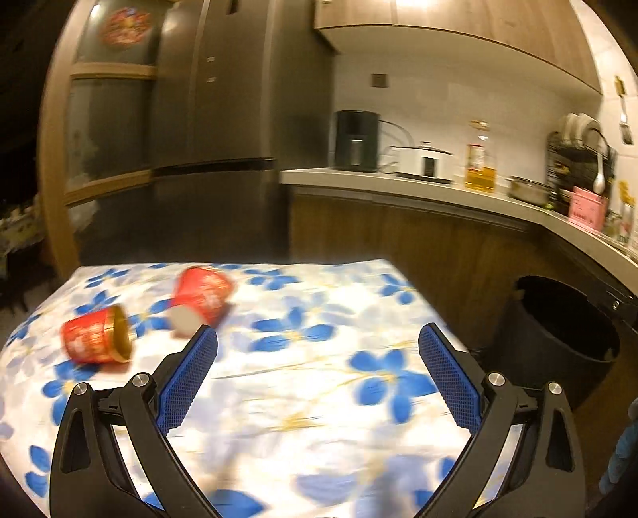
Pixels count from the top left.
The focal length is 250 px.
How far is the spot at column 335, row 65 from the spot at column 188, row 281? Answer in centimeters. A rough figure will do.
approximately 146 centimeters

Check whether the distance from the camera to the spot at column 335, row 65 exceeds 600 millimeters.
yes

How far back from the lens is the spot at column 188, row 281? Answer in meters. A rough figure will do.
approximately 0.28 meters

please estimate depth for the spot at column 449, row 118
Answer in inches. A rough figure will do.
approximately 40 inches

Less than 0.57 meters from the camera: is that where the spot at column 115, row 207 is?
no

